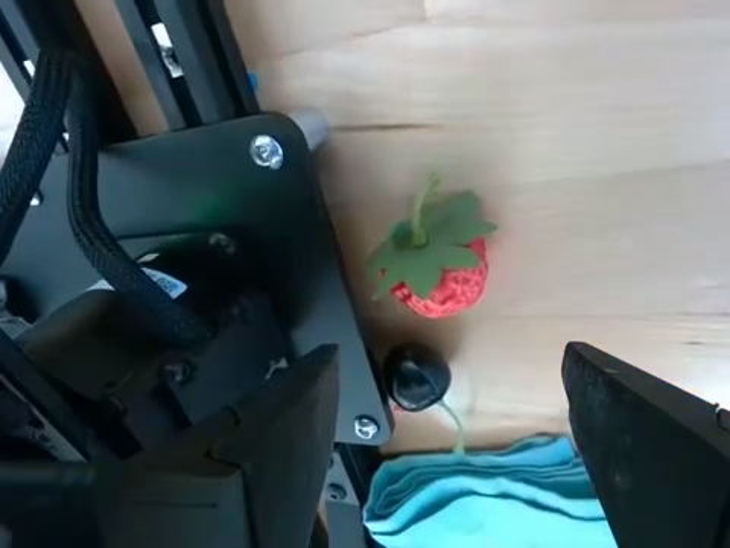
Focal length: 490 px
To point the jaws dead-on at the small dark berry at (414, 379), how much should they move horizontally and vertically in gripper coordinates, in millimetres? 3 millimetres to the left / 42 millimetres down
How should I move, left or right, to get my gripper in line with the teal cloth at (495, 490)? right
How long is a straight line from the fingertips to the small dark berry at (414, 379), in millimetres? 74 millimetres
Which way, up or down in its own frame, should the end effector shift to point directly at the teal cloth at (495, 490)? down
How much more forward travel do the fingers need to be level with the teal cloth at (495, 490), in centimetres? 6.3 centimetres
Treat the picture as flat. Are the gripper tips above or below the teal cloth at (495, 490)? above
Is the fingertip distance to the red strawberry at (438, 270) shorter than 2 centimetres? no
